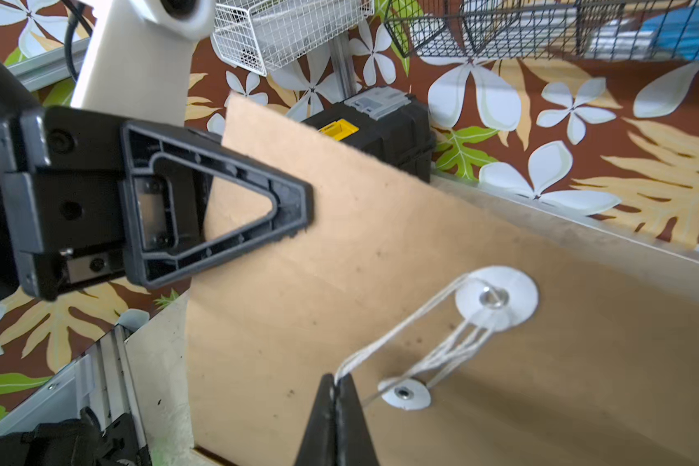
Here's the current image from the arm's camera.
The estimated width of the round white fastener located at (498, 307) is 2 centimetres.
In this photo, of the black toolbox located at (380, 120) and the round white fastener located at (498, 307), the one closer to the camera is the round white fastener.
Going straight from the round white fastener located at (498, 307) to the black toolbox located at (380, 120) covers 46 centimetres.
